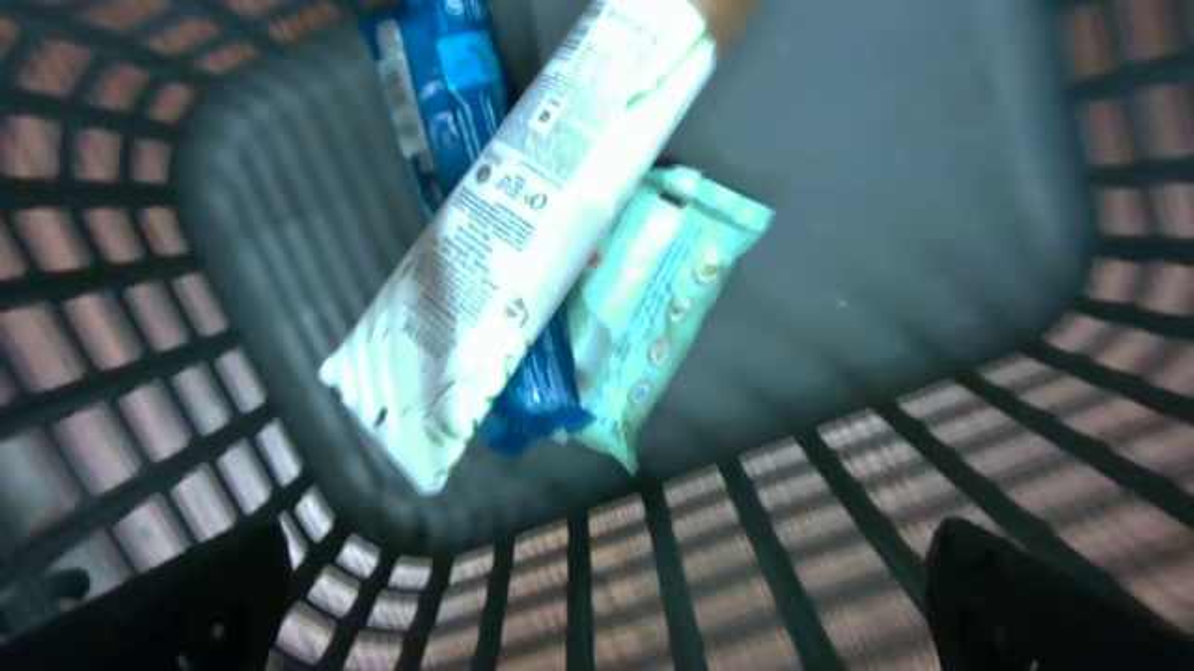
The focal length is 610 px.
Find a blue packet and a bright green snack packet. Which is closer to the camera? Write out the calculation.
Blue packet: pixel (430, 38), depth ≈ 22.0 cm
Bright green snack packet: pixel (691, 226), depth ≈ 24.5 cm
Comparison: 22.0 < 24.5
Answer: blue packet
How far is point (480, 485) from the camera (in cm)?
28.9
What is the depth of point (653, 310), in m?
0.246
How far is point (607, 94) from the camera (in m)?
0.206
